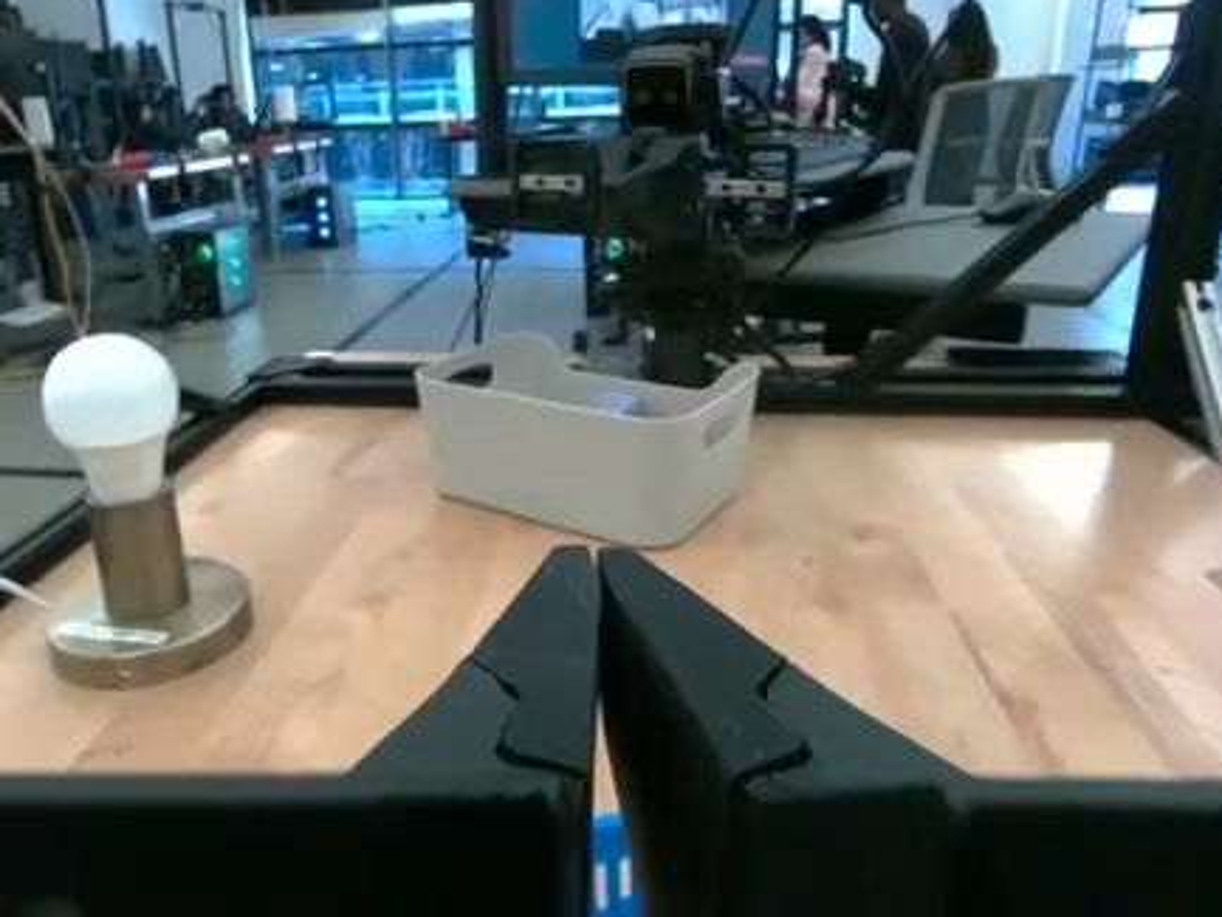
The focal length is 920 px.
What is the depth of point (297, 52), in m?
5.135
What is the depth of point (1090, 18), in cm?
419.5
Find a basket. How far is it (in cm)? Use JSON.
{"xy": [605, 455], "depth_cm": 52.0}
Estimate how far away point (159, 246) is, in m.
4.671
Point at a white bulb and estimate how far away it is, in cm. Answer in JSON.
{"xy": [111, 379], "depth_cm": 40.7}
